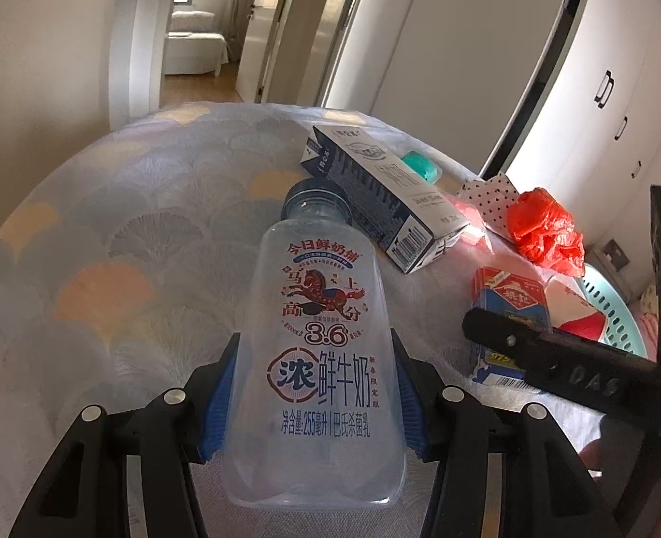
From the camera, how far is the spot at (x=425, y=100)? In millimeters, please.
about 753 mm

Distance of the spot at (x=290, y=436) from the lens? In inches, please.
about 2.8 in

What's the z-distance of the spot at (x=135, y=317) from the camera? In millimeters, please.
about 112 mm

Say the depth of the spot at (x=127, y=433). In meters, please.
about 0.058 m

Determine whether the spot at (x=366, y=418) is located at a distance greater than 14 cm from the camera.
no

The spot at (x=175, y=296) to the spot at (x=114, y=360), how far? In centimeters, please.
about 4.3 cm

